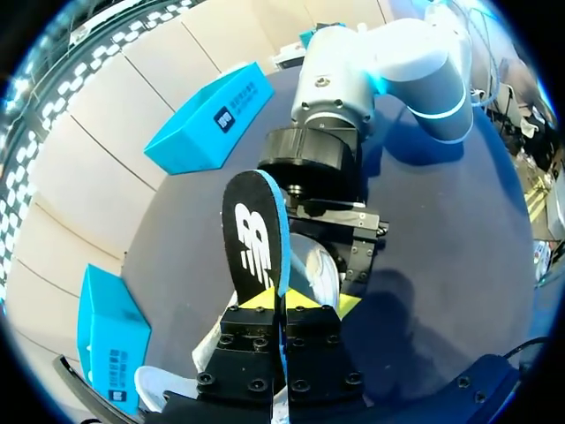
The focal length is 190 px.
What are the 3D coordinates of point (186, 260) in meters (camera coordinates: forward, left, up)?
(0.322, 0.182, -0.084)

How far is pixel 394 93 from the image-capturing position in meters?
0.16

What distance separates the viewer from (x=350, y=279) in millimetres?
143

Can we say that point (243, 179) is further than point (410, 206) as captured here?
No

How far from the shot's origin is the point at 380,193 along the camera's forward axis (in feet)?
0.74

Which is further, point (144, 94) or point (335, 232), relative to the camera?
point (144, 94)

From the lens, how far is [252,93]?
0.46 m

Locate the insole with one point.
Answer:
(254, 238)

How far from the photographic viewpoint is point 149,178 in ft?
5.40

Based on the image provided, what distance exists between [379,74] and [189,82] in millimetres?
2254

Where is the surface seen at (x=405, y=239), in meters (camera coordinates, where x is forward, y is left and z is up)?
(0.184, -0.146, -0.028)

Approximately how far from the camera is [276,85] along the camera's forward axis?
58.8 centimetres

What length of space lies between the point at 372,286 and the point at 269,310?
0.469 feet

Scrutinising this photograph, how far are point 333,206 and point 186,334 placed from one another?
303 millimetres

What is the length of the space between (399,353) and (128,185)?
225.5cm

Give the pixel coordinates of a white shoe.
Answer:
[316, 269]

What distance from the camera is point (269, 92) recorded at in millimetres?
523

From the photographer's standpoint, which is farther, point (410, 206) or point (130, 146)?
point (130, 146)

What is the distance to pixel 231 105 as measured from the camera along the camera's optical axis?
40.8cm
